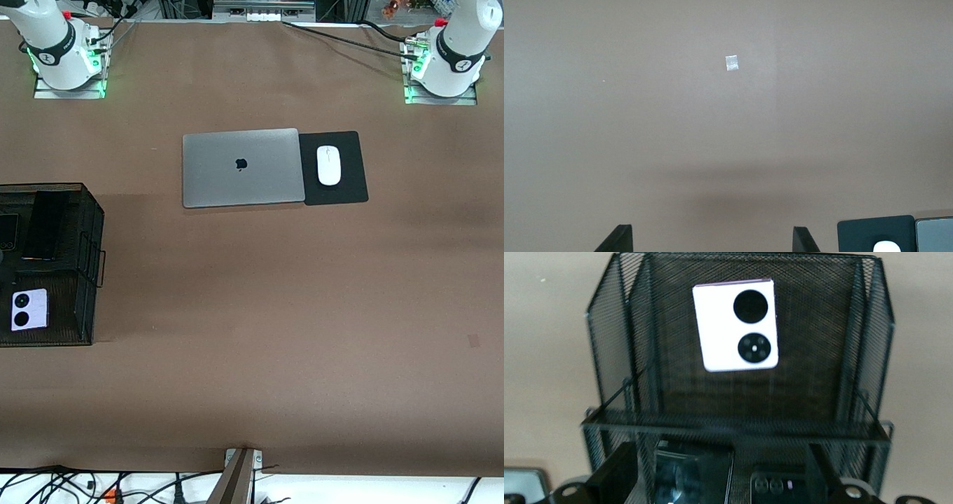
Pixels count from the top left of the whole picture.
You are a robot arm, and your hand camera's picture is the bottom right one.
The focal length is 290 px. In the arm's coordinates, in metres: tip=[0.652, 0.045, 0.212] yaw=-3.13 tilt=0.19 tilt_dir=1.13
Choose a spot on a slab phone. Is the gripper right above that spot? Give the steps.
Slab phone: at (691, 483)
Going straight down, the gripper lands at: (741, 371)
Gap right in the picture ≈ -0.044 m
Gap up in the picture ≈ -0.090 m
Picture right, in the arm's axes = (cos(yaw), sin(yaw)) = (cos(-3.13), sin(-3.13)) = (-1.000, -0.012)
Picture up, in the arm's axes = (-sin(yaw), cos(yaw)) = (0.012, -1.000)
Move = gap right · picture right + gap up · picture up = -0.044 · (-1.000, -0.012) + (-0.090) · (0.012, -1.000) = (0.043, 0.091) m
Goal = tip + move = (0.652, 0.045) + (0.043, 0.091) = (0.695, 0.136) m
Distance to move = √(0.043² + 0.091²) = 0.101 m
Lined up (within 0.02 m)? 0.101 ≥ 0.02, so no
